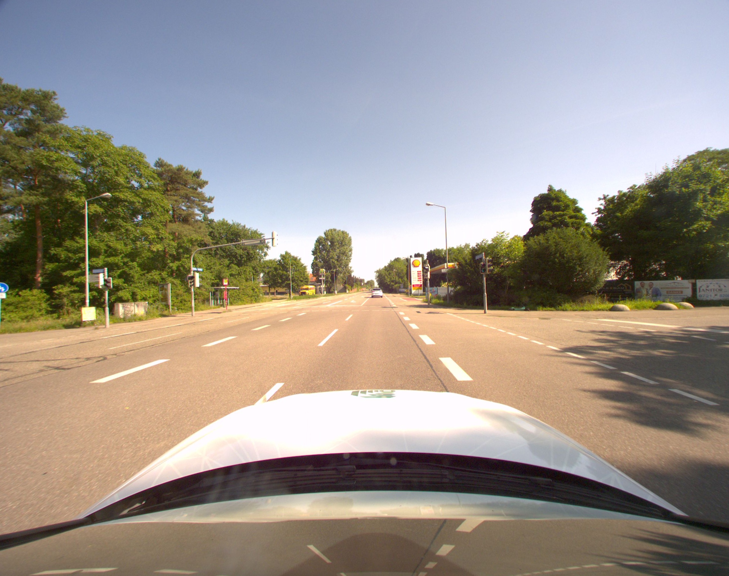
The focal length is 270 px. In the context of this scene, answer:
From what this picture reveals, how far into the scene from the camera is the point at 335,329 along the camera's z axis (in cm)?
1036

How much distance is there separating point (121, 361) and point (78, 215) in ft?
80.3

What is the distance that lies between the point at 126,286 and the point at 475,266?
89.1 feet

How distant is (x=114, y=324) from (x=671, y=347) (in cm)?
2786

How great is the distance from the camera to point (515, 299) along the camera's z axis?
61.4 feet

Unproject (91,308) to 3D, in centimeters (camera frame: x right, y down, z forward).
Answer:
(-1845, 143, 1808)

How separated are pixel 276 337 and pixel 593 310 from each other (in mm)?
16950

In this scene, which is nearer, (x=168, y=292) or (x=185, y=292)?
(x=168, y=292)

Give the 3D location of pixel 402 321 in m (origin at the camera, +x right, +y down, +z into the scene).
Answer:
(1.53, 1.60, 12.69)

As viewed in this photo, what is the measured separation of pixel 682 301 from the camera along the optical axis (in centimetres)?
1511

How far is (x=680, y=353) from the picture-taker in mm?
5597

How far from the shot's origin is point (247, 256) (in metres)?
51.2

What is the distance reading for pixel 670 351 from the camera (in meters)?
5.85

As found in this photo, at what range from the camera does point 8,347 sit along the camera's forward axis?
33.4 feet

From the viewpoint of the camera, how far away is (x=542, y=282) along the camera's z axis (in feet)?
59.3

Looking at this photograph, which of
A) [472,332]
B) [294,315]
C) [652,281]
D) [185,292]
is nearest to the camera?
[472,332]

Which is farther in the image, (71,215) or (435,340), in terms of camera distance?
(71,215)

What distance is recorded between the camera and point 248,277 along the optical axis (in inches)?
2009

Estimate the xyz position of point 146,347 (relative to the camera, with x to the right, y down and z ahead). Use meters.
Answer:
(-6.70, 1.80, 8.19)

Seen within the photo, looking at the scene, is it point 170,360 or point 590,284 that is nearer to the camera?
point 170,360

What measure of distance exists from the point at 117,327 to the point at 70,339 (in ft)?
18.3

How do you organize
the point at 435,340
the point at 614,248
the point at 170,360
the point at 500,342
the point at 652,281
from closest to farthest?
1. the point at 170,360
2. the point at 500,342
3. the point at 435,340
4. the point at 652,281
5. the point at 614,248

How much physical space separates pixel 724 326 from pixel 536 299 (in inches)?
363
